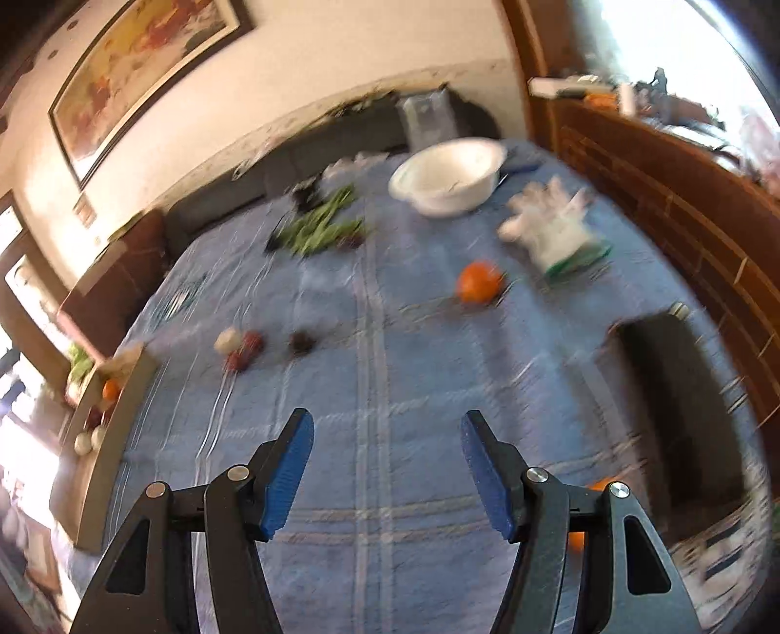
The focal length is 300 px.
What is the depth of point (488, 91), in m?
1.013
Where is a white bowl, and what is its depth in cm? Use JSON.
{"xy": [448, 179], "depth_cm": 38.0}
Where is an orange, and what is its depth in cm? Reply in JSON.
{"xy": [480, 283], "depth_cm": 22.7}
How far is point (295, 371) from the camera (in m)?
0.252
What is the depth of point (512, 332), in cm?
20.7
